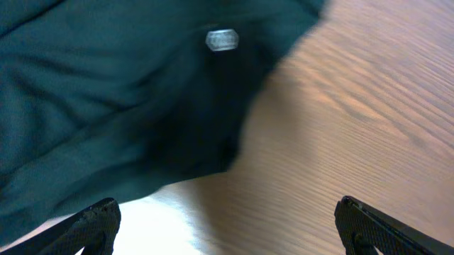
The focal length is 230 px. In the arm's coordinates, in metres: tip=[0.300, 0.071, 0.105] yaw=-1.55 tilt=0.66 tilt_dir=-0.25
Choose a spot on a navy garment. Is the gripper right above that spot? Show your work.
Navy garment: pixel (125, 101)
Spot straight below the gripper: (201, 187)
Error right in the image ≈ -0.070 m
Error up in the image ≈ 0.075 m
Image right, in the arm's axes = (cos(yaw), sin(yaw)) = (cos(-1.55), sin(-1.55)) = (0.021, -1.000)
Image up, in the arm's axes = (-sin(yaw), cos(yaw)) = (1.000, 0.021)
Move = error right × image right + error up × image up = -0.070 × (0.021, -1.000) + 0.075 × (1.000, 0.021) = (0.074, 0.072) m
Target = tip + move = (0.300, 0.071) + (0.074, 0.072) = (0.374, 0.143) m
Distance to move = √(0.074² + 0.072²) = 0.103 m
Lined up (within 0.02 m)? 0.103 ≥ 0.02, so no
